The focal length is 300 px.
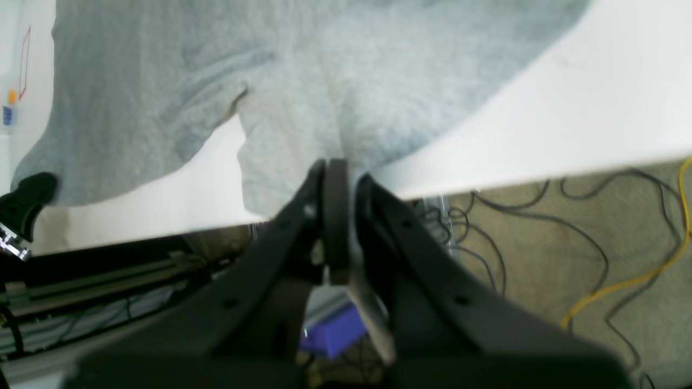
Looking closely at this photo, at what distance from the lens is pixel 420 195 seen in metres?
0.153

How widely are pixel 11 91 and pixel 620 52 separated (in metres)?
0.919

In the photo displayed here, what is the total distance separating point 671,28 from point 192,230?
1.061 feet

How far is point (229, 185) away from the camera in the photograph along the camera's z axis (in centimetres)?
24.1

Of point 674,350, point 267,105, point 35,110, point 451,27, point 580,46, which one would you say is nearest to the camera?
point 580,46

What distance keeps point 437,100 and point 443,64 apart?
1.9 cm

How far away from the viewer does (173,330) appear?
52mm

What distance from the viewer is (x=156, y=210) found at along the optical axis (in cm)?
30.2

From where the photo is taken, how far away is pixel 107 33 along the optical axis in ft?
1.080

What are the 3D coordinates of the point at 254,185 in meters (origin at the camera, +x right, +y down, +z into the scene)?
(-0.061, -0.006, 0.196)

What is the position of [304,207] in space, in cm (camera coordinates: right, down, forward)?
(-1.3, 0.4, 9.1)

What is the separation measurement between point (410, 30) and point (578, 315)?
3.100ft

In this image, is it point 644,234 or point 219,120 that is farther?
point 644,234

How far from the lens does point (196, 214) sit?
0.267 m

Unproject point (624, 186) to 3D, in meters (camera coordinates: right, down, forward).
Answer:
(0.682, -0.021, 0.721)

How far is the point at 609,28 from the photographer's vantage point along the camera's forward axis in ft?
0.375

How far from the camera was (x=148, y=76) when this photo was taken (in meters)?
0.277

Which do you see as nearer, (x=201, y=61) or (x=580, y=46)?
(x=580, y=46)

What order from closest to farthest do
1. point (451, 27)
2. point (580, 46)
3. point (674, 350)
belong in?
point (580, 46)
point (451, 27)
point (674, 350)

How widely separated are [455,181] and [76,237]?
1.741 ft

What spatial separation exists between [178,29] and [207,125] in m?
0.103

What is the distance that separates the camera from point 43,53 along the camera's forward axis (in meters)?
0.465

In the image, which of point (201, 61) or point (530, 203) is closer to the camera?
point (201, 61)
